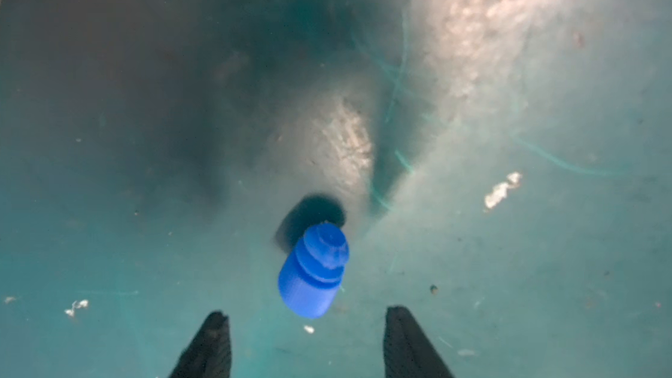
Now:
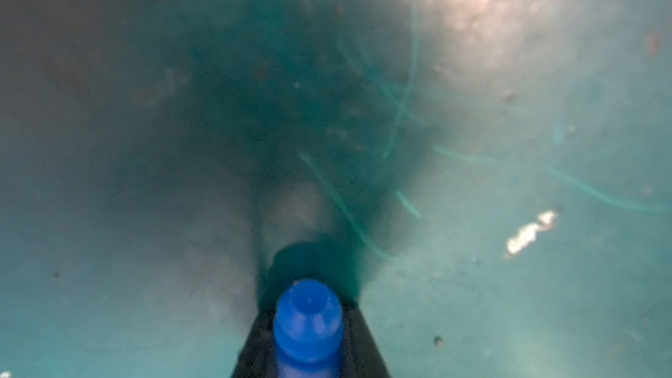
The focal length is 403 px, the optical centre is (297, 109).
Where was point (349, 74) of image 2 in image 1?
[359, 58]
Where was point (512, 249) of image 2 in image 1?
[489, 205]
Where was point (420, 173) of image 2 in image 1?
[413, 137]
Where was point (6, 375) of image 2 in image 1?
[84, 302]
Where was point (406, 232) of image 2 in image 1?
[404, 186]
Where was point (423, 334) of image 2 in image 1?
[421, 282]
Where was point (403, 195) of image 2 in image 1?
[400, 154]
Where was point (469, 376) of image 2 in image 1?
[462, 327]
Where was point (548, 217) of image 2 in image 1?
[515, 177]
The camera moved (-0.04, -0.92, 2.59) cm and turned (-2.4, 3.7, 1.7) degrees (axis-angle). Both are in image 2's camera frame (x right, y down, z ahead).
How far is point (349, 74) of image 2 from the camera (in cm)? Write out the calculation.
Same point in image 1: (359, 58)
Lens distortion: small
With the camera's turn undone = (359, 58) rotated by (2.4, -3.7, -1.7) degrees = (331, 40)
Shift in y = 40 - 74 = -34 px
Pixels from centre = 40 - 109 = -69 px
Depth = (focal length * move down - pixels from centre * move ahead) / shift = (403 * (-0.92) - (-69) * 2.59) / (-34) = (-370.76 - (-178.71)) / (-34) = -192.05 / (-34) = 5.6 cm
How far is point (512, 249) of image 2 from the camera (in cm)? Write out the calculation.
Same point in image 1: (489, 205)
Lens distortion: small, but non-square pixels can throw off triangulation
Depth ≈ 8.2 cm
